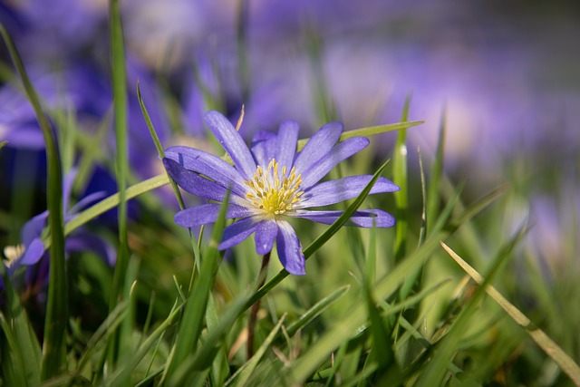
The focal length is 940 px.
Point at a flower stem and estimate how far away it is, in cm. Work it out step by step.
Pixel: (256, 305)
Endpoints: (247, 359), (266, 253)
Size in pixels = sqrt((266 - 247)^2 + (359 - 253)^2) = 108 px
True size ≈ 1.7 cm
Distance from the camera = focal length * true size / size in pixels = 940 * 1.7 / 108 = 14.8 cm
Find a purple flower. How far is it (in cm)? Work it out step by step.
Pixel: (272, 184)
Endpoints: (169, 173), (397, 189)
Size in pixels = sqrt((397 - 169)^2 + (189 - 173)^2) = 229 px
True size ≈ 3.7 cm
Distance from the camera = focal length * true size / size in pixels = 940 * 3.7 / 229 = 15.2 cm
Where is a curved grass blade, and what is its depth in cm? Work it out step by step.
Pixel: (369, 130)
Endpoints: (298, 144), (424, 121)
Size in pixels = sqrt((424 - 298)^2 + (144 - 121)^2) = 128 px
True size ≈ 2.2 cm
Distance from the camera = focal length * true size / size in pixels = 940 * 2.2 / 128 = 16.2 cm
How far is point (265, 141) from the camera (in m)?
0.165
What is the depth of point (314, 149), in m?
0.157
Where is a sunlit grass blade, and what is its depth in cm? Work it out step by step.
Pixel: (403, 185)
Endpoints: (398, 261), (409, 94)
Size in pixels = sqrt((409 - 398)^2 + (261 - 94)^2) = 167 px
True size ≈ 3.1 cm
Distance from the camera = focal length * true size / size in pixels = 940 * 3.1 / 167 = 17.4 cm
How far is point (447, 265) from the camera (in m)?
0.230
